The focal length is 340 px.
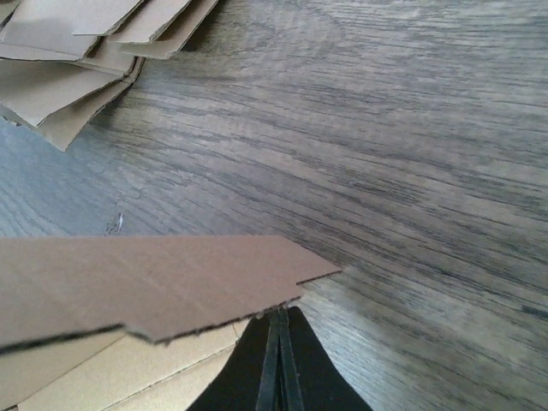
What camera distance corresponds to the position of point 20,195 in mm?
277

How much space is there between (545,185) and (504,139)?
0.017 metres

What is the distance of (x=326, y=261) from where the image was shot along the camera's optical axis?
119 millimetres

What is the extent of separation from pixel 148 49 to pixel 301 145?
98mm

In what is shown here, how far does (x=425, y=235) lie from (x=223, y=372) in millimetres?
75

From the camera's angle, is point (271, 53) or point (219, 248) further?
point (271, 53)

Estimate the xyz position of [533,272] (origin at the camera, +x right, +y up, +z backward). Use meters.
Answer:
(0.070, -0.018, -0.088)

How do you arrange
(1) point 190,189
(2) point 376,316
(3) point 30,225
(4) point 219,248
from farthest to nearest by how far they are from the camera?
(3) point 30,225 > (1) point 190,189 > (2) point 376,316 > (4) point 219,248

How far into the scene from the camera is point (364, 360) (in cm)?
10.8

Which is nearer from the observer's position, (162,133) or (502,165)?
(502,165)

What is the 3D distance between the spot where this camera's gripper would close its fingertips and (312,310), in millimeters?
29

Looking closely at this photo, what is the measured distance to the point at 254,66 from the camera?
0.509 ft

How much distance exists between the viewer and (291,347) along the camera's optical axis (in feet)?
0.228

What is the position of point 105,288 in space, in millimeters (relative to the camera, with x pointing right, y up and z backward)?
(-26, -13, -52)

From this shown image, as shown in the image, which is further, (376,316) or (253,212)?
(253,212)

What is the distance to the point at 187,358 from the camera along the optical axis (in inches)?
5.46

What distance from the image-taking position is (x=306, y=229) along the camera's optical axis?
12.7 cm

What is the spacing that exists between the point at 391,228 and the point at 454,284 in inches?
0.97

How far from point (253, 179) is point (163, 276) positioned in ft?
0.289

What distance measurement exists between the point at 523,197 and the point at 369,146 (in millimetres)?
48

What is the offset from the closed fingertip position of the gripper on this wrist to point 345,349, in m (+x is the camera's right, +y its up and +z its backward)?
(0.023, -0.014, -0.017)

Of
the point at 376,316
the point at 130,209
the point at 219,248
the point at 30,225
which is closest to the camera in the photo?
the point at 219,248

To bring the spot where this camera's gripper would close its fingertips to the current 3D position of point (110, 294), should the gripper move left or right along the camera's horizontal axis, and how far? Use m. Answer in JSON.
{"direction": "left", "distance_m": 0.026}

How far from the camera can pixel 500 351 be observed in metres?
0.089

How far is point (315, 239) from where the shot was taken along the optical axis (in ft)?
0.408

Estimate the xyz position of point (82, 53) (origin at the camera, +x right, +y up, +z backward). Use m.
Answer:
(-0.127, 0.101, -0.220)

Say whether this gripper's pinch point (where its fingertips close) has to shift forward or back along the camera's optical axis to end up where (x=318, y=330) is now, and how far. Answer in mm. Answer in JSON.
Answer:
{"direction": "forward", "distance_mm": 23}
